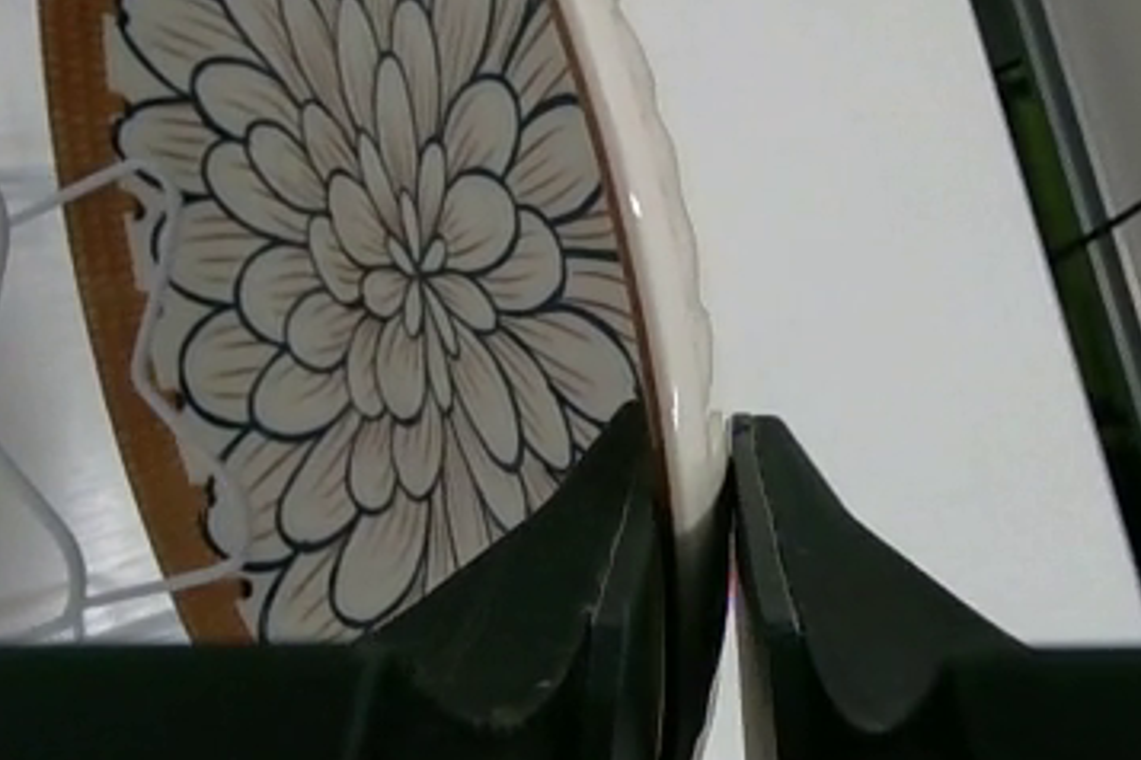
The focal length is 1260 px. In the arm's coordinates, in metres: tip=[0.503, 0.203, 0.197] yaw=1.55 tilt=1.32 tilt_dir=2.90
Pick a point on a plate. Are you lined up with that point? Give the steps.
Plate: pixel (337, 23)
Going straight down, the gripper lands at: (297, 550)
Gap right in the picture ≈ -0.027 m (measured parallel to the ground, though from here the point appears right of the landing spot)
Gap up in the picture ≈ 0.072 m
Picture right, in the arm's axes = (cos(yaw), sin(yaw)) = (cos(1.55), sin(1.55)) = (0.021, 1.000)
Picture up, in the arm's axes = (-sin(yaw), cos(yaw)) = (-1.000, 0.021)
Move = gap right · picture right + gap up · picture up = -0.027 · (0.021, 1.000) + 0.072 · (-1.000, 0.021) = (-0.073, -0.025) m
New position = tip + move = (0.503, 0.203) + (-0.073, -0.025) = (0.430, 0.178) m
Length of the move = √((-0.073)² + (-0.025)²) = 0.077 m
Lined up (within 0.02 m)? 0.077 ≥ 0.02, so no
